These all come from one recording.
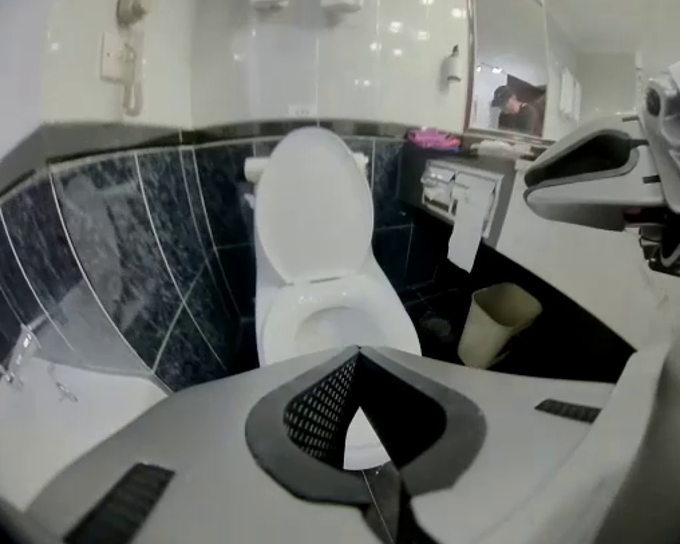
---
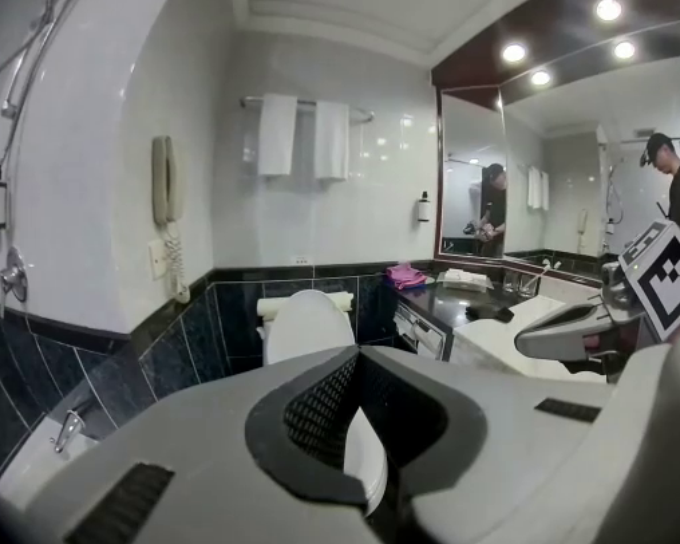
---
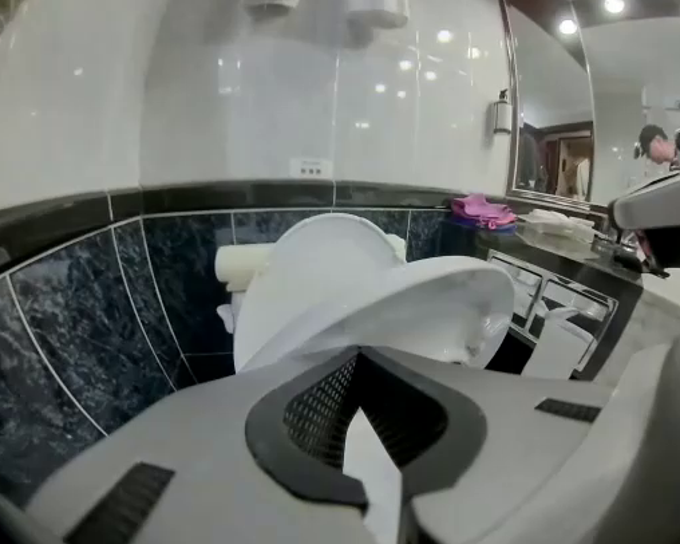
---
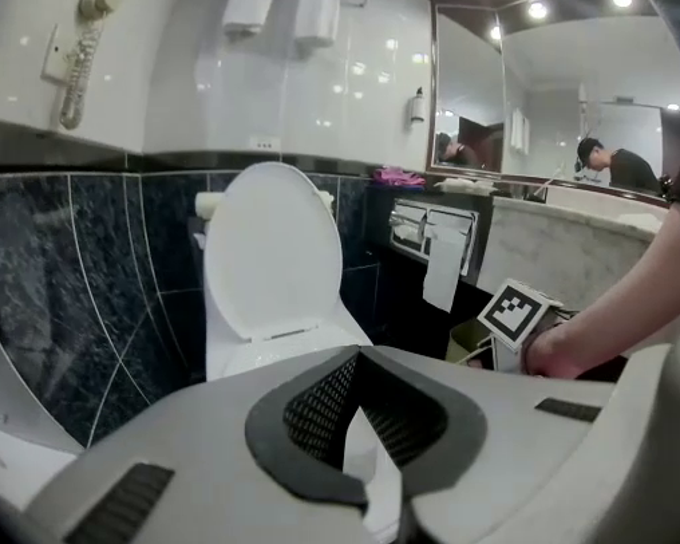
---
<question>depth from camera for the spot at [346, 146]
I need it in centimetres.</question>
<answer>69.3 cm</answer>
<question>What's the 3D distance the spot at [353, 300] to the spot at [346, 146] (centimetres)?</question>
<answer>70.4 cm</answer>
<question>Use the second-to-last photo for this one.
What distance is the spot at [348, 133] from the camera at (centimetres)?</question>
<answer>41.1 cm</answer>
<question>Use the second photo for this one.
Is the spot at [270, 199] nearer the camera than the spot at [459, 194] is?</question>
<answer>yes</answer>
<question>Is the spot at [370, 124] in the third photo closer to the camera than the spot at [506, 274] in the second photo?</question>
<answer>yes</answer>
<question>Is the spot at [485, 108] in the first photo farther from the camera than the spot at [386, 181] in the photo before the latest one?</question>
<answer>yes</answer>
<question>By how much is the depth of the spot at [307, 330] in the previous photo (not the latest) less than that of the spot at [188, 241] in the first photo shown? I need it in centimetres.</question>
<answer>47.8 cm</answer>
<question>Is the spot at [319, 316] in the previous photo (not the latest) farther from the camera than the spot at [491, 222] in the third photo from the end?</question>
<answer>no</answer>
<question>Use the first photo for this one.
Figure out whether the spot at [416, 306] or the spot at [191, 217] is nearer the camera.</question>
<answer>the spot at [191, 217]</answer>
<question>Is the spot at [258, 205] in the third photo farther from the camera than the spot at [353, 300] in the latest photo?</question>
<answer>no</answer>
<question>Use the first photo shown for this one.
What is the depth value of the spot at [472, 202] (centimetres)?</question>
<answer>46.3 cm</answer>
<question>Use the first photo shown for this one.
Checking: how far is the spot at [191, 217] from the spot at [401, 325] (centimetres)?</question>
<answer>74.2 cm</answer>
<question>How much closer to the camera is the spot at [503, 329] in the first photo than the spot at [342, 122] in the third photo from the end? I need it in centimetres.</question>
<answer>18.3 cm</answer>
